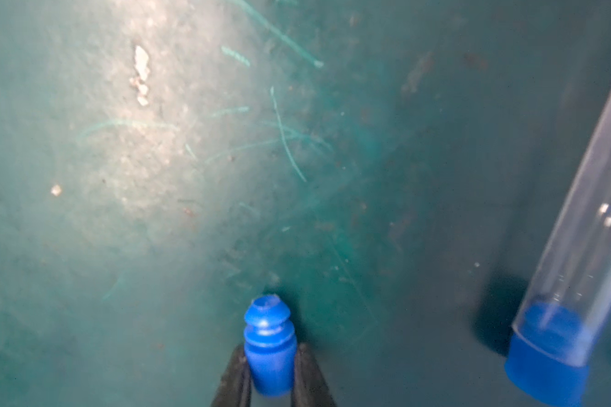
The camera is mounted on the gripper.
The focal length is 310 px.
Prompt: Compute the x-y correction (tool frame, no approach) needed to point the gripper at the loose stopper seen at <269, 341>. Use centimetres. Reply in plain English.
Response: 0.1 cm to the right and 1.5 cm up in the gripper's frame.

